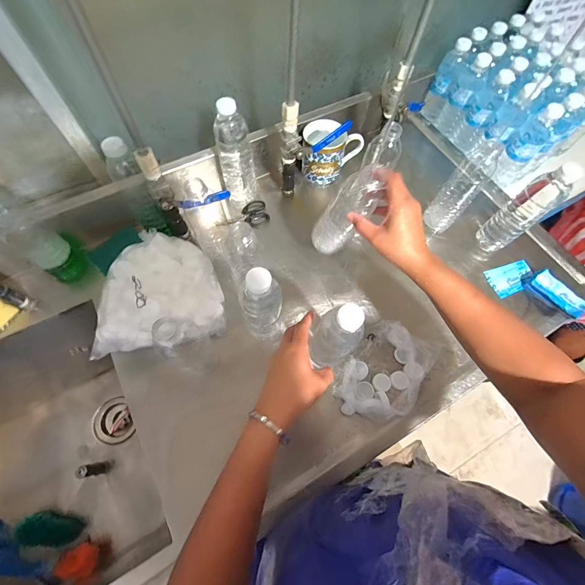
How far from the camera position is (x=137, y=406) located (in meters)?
0.474

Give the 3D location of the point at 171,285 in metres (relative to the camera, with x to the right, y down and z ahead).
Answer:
(-0.202, -0.012, 0.502)

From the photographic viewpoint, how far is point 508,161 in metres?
0.679

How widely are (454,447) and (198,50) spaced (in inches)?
64.73

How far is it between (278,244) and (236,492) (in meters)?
0.452

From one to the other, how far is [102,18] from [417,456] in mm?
837

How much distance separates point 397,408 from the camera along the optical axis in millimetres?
508

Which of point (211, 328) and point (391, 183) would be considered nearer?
point (391, 183)

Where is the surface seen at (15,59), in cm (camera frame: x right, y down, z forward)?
(-37.5, -31.5, 40.7)

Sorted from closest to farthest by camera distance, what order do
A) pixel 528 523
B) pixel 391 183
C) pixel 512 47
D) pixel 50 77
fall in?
pixel 528 523
pixel 391 183
pixel 50 77
pixel 512 47

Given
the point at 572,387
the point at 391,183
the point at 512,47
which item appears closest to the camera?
the point at 572,387

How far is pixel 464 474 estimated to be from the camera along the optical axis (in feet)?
4.216

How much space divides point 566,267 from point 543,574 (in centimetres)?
65.2

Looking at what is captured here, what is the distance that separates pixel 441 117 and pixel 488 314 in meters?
0.630

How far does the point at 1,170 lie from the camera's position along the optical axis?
54.5 cm

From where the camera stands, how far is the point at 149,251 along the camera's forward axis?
0.502m

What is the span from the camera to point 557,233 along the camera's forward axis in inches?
35.01

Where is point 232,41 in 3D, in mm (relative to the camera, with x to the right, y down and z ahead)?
(-112, -470, 563)

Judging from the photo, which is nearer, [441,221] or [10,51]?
[10,51]

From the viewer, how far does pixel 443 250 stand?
65.0cm

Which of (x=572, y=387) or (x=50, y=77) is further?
(x=50, y=77)

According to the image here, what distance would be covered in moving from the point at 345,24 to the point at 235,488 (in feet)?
2.782

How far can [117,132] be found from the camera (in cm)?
55.2
